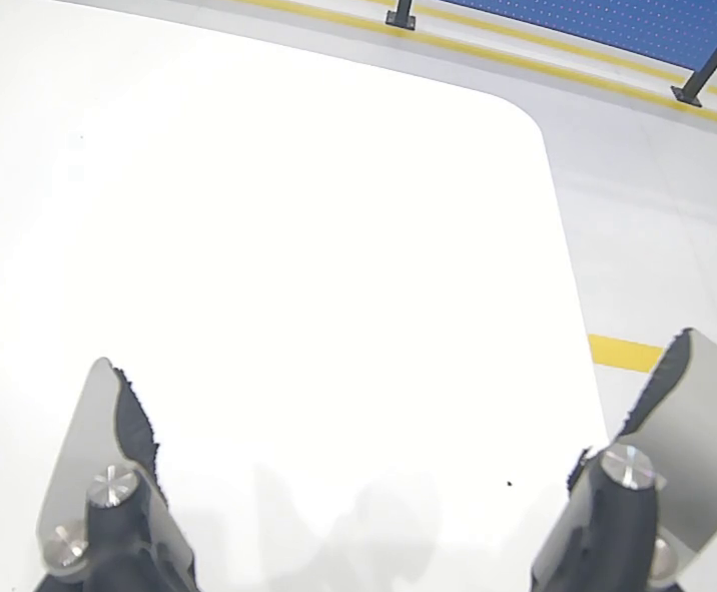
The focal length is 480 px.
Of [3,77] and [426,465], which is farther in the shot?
[3,77]

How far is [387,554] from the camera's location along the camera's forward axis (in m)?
0.19

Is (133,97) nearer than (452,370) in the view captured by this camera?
No

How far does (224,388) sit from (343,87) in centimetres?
28.2

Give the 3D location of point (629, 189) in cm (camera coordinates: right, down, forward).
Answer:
(99.0, -38.5, 174.0)

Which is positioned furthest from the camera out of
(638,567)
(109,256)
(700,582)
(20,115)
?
(700,582)

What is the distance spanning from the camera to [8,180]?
0.937 ft

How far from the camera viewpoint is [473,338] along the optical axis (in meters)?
0.27

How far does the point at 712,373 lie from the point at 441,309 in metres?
0.19

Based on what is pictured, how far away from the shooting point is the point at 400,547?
0.644 feet

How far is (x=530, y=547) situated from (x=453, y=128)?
0.31m

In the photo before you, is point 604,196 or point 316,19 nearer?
point 604,196

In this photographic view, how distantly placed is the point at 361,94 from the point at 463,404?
27.7 centimetres

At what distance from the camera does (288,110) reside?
1.226 feet

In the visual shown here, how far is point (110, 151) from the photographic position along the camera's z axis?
315 millimetres

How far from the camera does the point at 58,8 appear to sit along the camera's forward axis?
1.348ft

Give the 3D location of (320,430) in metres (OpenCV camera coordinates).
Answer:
(-0.017, 0.064, 0.223)

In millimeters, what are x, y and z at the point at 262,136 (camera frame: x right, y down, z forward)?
(-66, -111, 350)

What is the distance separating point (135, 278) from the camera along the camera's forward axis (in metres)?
0.26

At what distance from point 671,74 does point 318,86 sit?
263.4cm

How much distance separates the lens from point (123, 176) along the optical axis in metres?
0.30

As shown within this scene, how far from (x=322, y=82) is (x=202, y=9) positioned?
6.675ft

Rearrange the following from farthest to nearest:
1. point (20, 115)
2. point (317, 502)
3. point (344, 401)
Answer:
1. point (20, 115)
2. point (344, 401)
3. point (317, 502)
